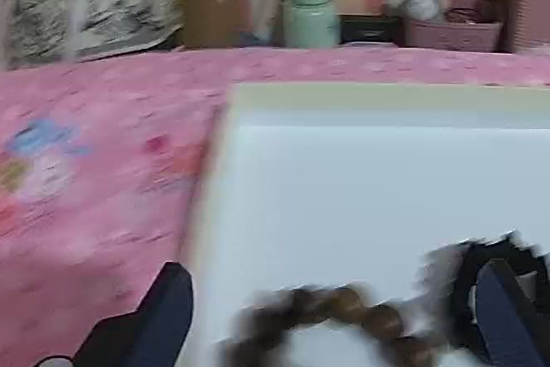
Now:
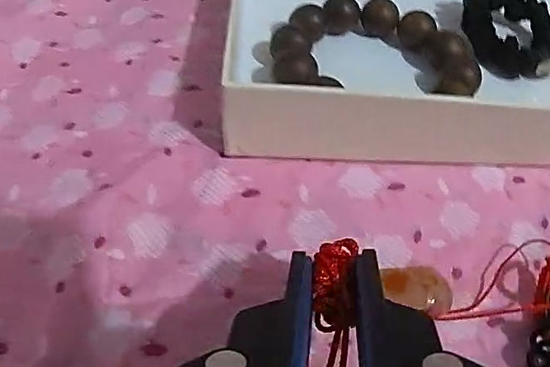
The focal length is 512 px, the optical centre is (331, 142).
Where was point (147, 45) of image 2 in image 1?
hidden
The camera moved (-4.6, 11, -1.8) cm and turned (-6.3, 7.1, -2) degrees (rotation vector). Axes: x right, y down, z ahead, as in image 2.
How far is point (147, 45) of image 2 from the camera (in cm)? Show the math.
In image 1: hidden, so can't triangulate
Depth by eye ≈ 22.3 cm
